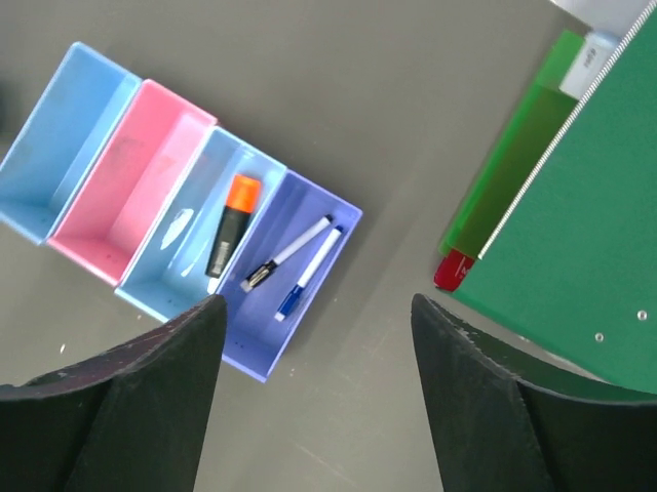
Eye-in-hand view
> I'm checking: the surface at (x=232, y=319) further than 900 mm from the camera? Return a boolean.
false
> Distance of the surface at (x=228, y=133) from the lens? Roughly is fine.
342 mm
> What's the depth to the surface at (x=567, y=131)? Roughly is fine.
294 mm
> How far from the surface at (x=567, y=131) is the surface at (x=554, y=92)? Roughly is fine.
119 mm
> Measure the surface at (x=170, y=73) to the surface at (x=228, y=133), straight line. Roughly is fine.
140 mm
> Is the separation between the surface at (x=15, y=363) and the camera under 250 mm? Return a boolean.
false
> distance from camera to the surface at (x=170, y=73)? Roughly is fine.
418 mm
